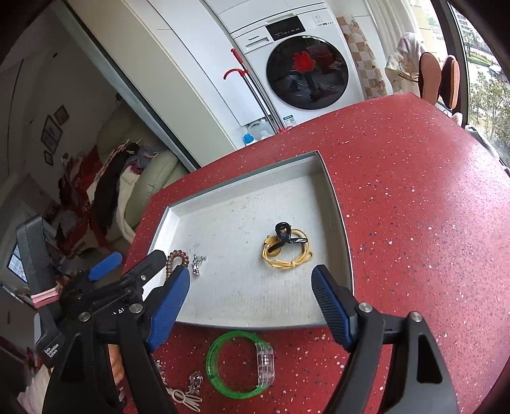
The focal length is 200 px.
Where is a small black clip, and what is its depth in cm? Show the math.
Location: (284, 230)
Opposite edges: (281, 222), (287, 243)
Apparent size = √((287 - 281)² + (243 - 222)²) = 22 px
Real size ≈ 2.3 cm
Distance from the camera = focal length · real size / apparent size = 200 · 2.3 / 22 = 20.9 cm
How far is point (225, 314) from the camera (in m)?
0.200
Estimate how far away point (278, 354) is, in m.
0.150
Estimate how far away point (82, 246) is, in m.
1.224
